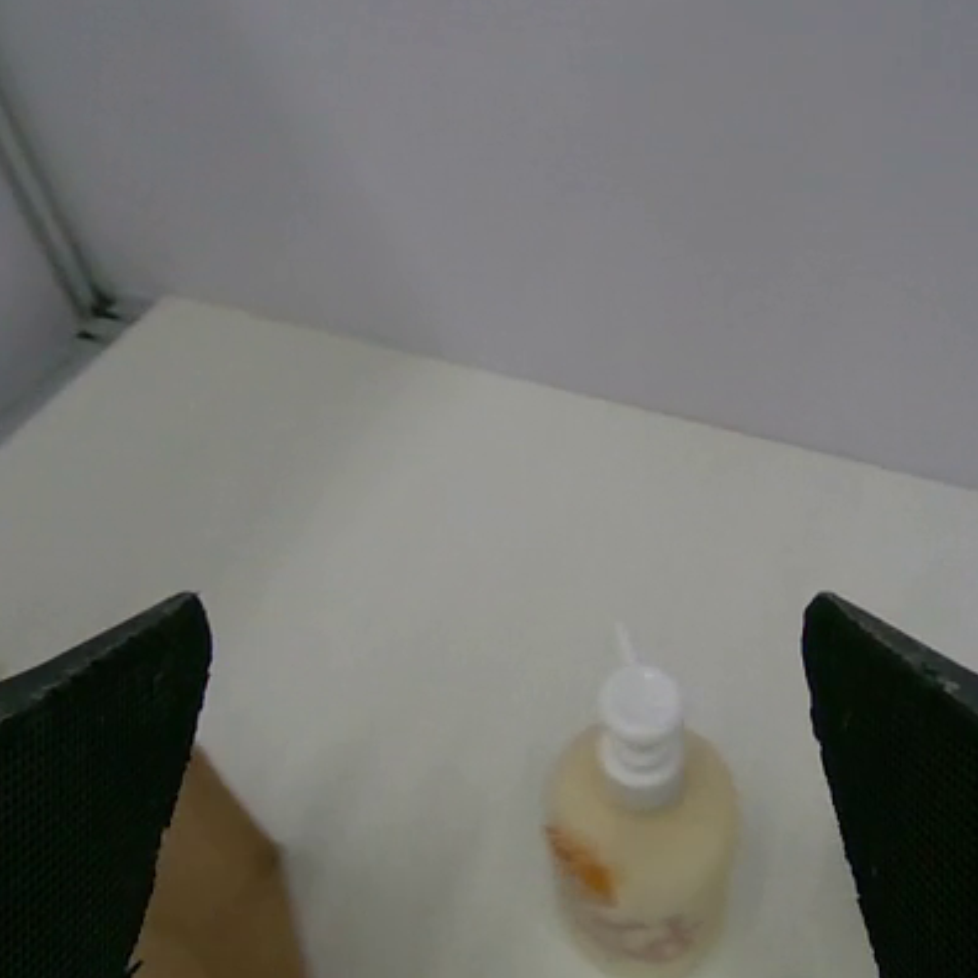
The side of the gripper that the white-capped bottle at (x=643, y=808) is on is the right.
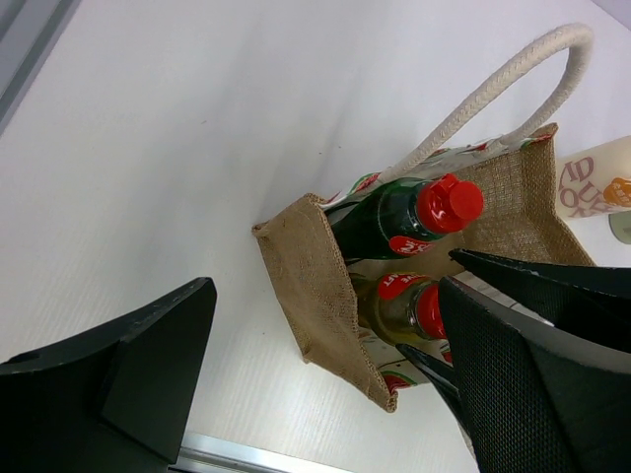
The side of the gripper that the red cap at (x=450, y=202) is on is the right.
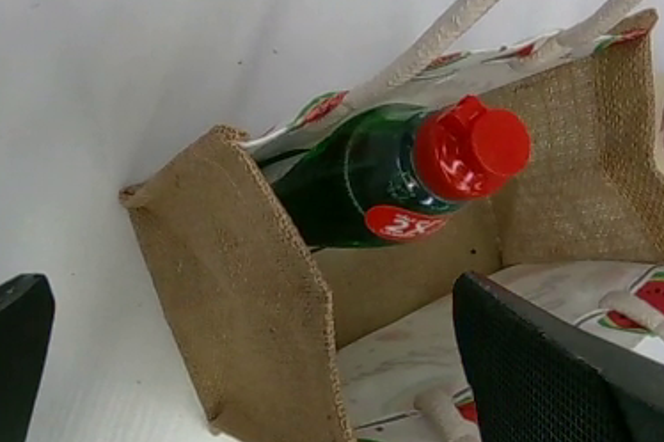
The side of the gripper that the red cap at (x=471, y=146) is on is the right.
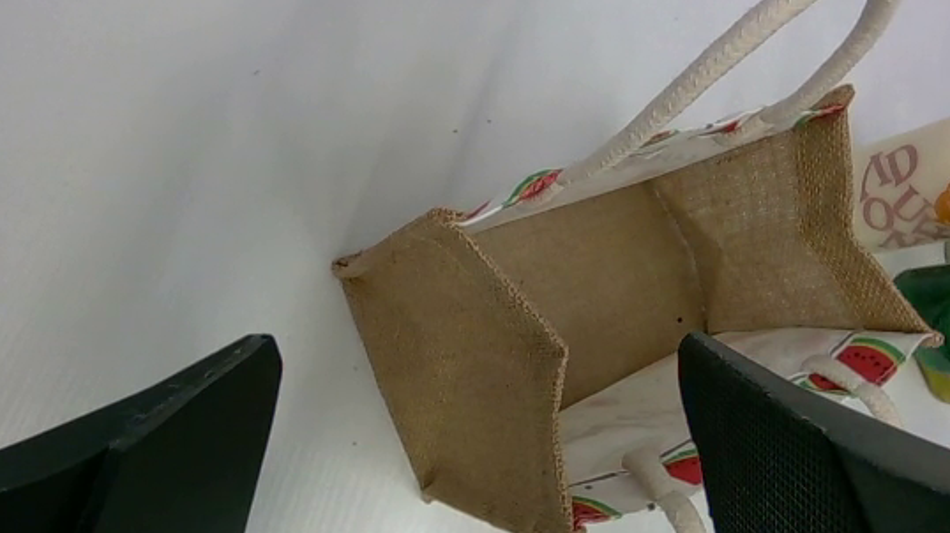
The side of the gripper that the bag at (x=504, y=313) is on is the right.
